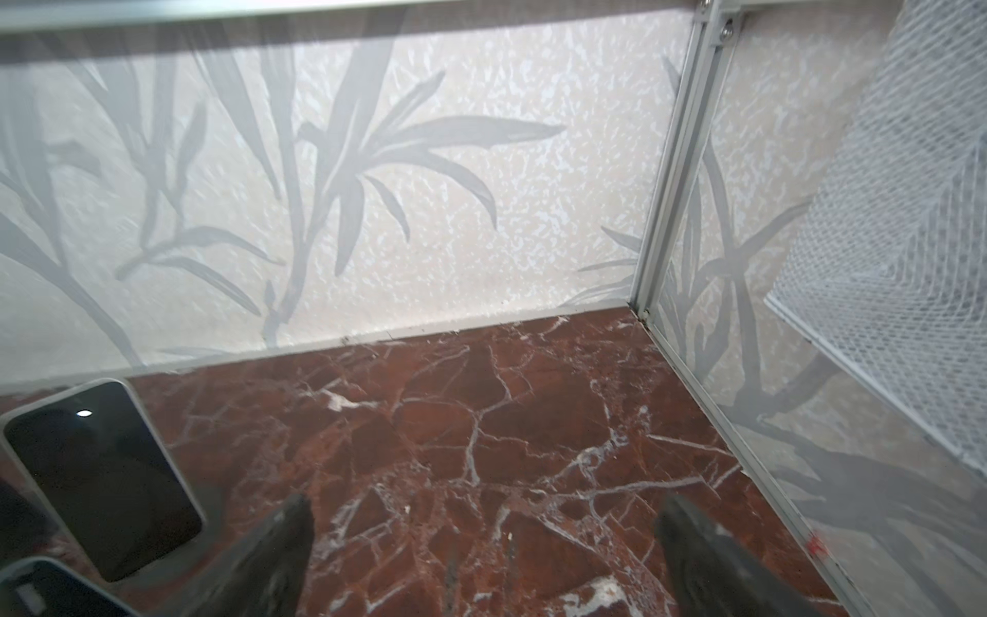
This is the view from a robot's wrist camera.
From the look of it, the phone at 80,440 is 0.261 m from the camera.
Relative to the jaws, the side-to-side position of the phone at 80,440 is 0.299 m to the left.
